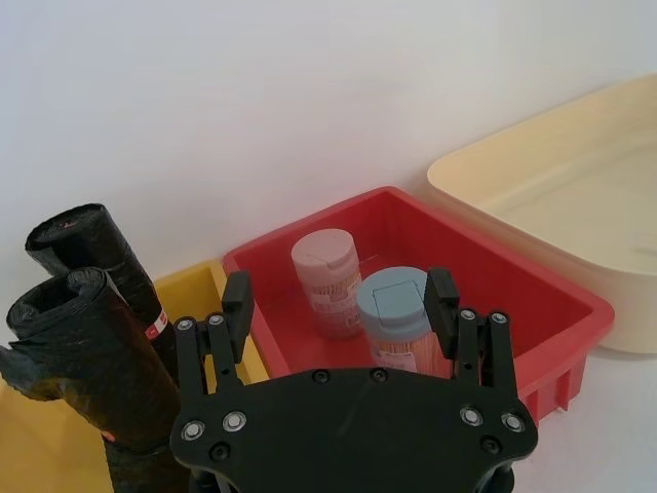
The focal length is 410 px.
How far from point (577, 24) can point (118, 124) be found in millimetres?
490

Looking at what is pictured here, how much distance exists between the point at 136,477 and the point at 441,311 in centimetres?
18.1

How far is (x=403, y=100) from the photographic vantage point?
15.87 inches

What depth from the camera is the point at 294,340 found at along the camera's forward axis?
1.187ft

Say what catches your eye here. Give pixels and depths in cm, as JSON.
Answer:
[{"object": "labelled black roll", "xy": [100, 249], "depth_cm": 25.2}, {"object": "garbage bag", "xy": [79, 353], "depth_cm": 17.3}]

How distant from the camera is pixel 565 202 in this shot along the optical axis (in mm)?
463

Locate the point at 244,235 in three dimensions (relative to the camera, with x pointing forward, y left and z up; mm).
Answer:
(389, 79, 12)

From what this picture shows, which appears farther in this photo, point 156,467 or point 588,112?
point 588,112

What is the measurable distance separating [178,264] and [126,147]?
11.3 cm

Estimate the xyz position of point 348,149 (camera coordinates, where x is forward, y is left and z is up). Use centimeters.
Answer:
(39.7, -2.1, 9.7)

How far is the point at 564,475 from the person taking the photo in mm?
230

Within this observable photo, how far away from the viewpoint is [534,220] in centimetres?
44.9

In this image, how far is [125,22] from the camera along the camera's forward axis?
276 mm

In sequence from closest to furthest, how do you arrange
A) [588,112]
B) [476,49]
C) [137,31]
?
[137,31] < [476,49] < [588,112]

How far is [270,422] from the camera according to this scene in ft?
0.348

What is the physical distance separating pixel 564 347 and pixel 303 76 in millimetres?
283

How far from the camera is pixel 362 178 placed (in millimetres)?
418

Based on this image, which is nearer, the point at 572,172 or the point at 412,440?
the point at 412,440
